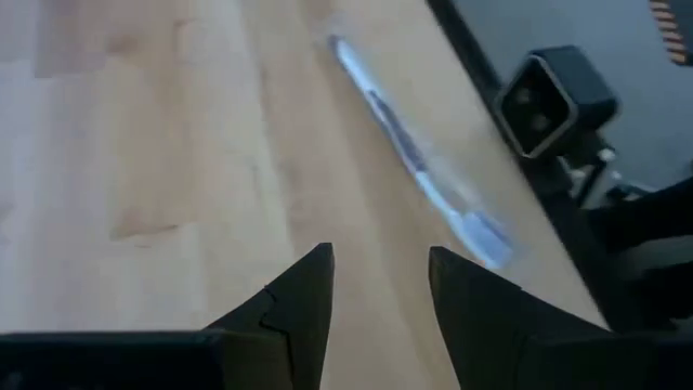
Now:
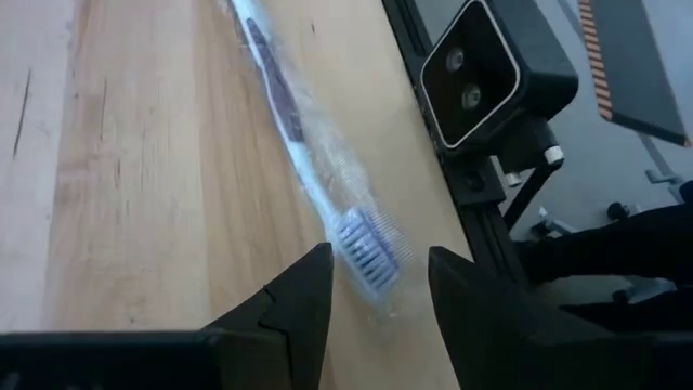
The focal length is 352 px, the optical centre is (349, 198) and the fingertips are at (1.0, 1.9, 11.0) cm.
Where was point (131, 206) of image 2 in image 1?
[330, 228]
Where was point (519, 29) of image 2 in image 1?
[567, 73]
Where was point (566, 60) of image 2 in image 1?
[604, 87]
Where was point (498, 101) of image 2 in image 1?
[558, 124]
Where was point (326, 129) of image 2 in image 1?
[440, 159]
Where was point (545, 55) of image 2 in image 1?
[587, 88]
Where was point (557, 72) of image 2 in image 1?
[598, 99]
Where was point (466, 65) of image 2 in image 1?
[531, 100]
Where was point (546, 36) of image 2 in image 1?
[588, 74]
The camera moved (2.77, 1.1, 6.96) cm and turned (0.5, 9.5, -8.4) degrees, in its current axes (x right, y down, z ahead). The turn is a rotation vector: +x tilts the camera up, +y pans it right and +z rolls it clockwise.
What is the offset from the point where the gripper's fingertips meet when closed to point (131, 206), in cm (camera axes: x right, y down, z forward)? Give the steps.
Match in image 1: (330, 228)
Lens distortion: small
With the camera's turn undone = (330, 228) rotated by (-0.5, -9.5, 8.4) degrees = (266, 224)
Parallax in x = 266 − 131 = 135 px
Pixels from centre = 266 − 349 = -83 px
Depth = (focal length × move right − pixels from centre × move ahead) ÷ parallax = (352 × 2.77 − (-83) × 6.96) ÷ 135 = (975.04 − (-577.68)) ÷ 135 = 1552.72 ÷ 135 = 11.5 cm
Right of the camera = (x − centre x) × depth ÷ focal length = (131 − 349) × 11.5 ÷ 352 = -7.1 cm
Down from the camera = (y − centre y) × depth ÷ focal length = (206 − 198) × 11.5 ÷ 352 = 0.3 cm
From the fingertips = (right, down, depth) − fingertips = (-7.1, 0.3, 11.5) − (1.0, 1.9, 11.0) = (-8.1, -1.6, 0.5) cm
Between the fingers? no
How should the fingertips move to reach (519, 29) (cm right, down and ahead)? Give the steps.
Match in image 1: (567, 73)
Lens distortion: small
With the camera's turn undone = (567, 73) rotated by (-0.5, -9.5, 8.4) degrees = (507, 113)
Parallax in y = 113 − 29 = 84 px
Pixels from centre = 113 − 198 = -85 px
Depth = (focal length × move down − pixels from centre × move ahead) ÷ parallax = (352 × 1.1 − (-85) × 6.96) ÷ 84 = (387.2 − (-591.6)) ÷ 84 = 978.8 ÷ 84 = 11.7 cm
Right of the camera = (x − centre x) × depth ÷ focal length = (519 − 349) × 11.7 ÷ 352 = 5.7 cm
Down from the camera = (y − centre y) × depth ÷ focal length = (29 − 198) × 11.7 ÷ 352 = -5.6 cm
From the fingertips = (right, down, depth) − fingertips = (5.7, -5.6, 11.7) − (1.0, 1.9, 11.0) = (4.7, -7.5, 0.7) cm
Between the fingers? no
